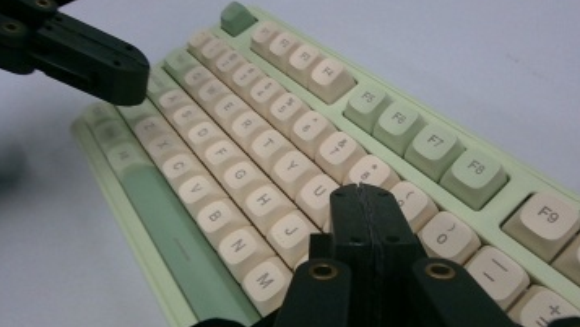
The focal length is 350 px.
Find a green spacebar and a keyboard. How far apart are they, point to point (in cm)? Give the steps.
Green spacebar: at (210, 287), depth ≈ 13.2 cm
Keyboard: at (267, 124), depth ≈ 17.1 cm
Difference across the image ≈ 6.9 cm
Depth difference = 17.1 − 13.2 = 3.9 cm
Straight-line distance = √(difference across the image² + depth difference²) = √(6.9² + 3.9²) = 7.9 cm
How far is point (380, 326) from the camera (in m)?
0.075
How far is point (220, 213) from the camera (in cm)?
14.8
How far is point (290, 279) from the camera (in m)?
0.129
